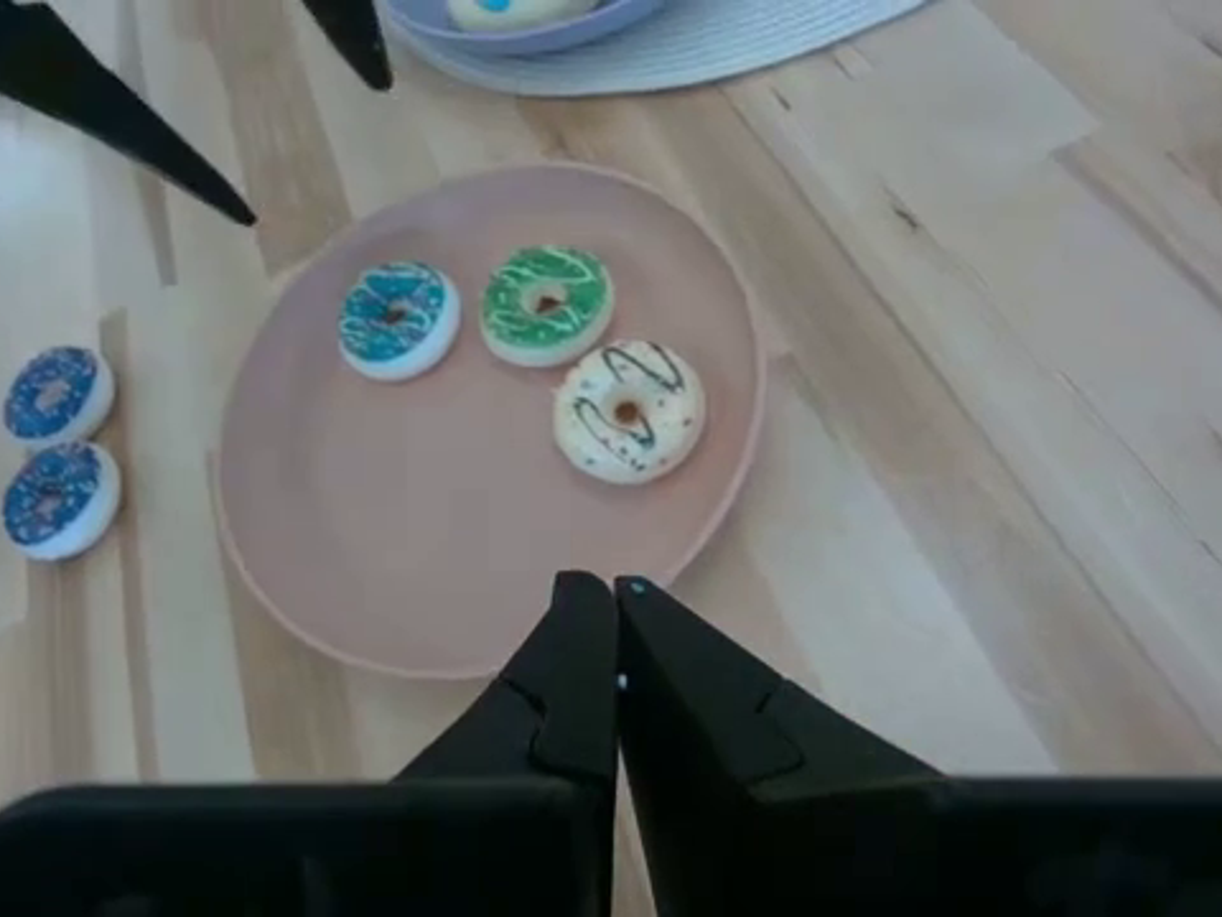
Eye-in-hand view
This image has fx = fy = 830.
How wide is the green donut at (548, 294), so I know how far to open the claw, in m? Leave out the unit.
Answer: 0.046
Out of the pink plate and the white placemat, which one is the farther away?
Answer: white placemat
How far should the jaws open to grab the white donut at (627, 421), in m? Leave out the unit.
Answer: 0.047
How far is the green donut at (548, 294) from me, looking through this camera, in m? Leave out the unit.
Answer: 0.295
